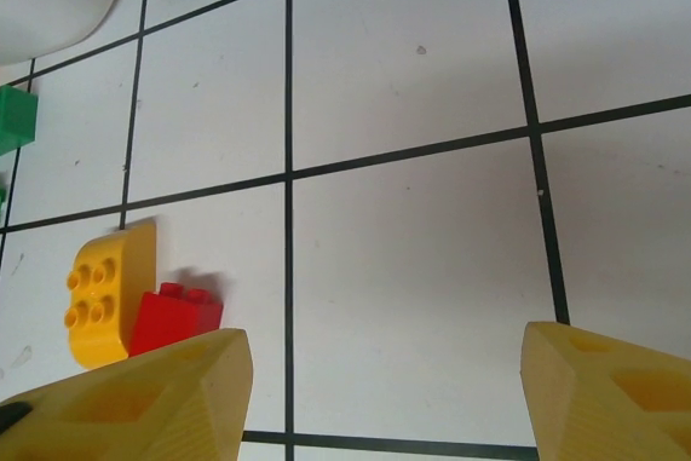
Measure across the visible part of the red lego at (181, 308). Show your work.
True size ≈ 3.4 cm
Opposite edges: (136, 324), (215, 297)
Apparent size = √((215 − 136)² + (324 − 297)²) = 83 px
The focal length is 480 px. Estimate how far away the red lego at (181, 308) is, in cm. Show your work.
Distance from the camera = focal length × true size / apparent size = 480 × 3.4 / 83 = 19.7 cm
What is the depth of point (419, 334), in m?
0.163
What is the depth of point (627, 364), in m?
0.071
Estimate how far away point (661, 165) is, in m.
0.144
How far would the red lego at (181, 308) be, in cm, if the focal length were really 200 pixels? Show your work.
Distance from the camera = focal length × true size / apparent size = 200 × 3.4 / 83 = 8.2 cm
